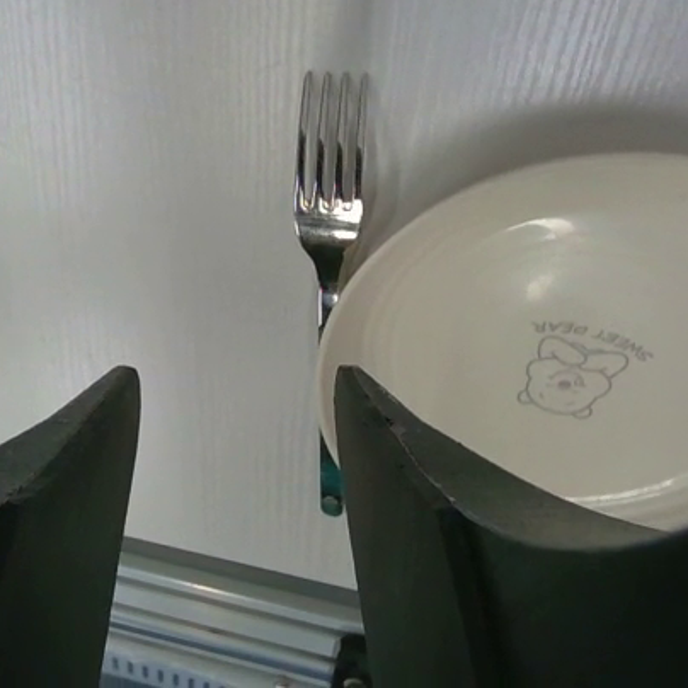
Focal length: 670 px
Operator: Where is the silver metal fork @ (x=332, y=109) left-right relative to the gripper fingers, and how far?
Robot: right 3.2 cm
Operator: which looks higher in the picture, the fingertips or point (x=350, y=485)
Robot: the fingertips
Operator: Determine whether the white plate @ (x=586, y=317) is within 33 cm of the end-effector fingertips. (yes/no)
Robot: yes
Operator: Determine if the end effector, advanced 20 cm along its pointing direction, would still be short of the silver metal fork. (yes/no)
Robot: no
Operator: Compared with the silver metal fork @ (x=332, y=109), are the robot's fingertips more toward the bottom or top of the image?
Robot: bottom
